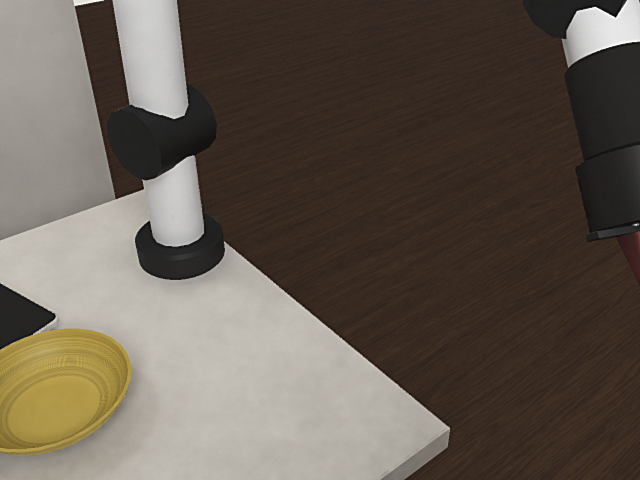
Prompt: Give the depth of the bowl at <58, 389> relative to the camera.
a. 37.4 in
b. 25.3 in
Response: b

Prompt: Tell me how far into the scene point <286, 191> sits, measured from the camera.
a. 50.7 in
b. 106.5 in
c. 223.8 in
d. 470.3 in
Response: b

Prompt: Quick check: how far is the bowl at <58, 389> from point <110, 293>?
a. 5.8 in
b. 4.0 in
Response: a

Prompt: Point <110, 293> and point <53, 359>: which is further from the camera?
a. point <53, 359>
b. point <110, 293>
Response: b

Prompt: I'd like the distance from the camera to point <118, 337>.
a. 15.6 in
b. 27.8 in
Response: b

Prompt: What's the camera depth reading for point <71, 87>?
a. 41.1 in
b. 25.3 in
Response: a

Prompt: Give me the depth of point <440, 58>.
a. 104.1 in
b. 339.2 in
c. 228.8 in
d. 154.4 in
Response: d

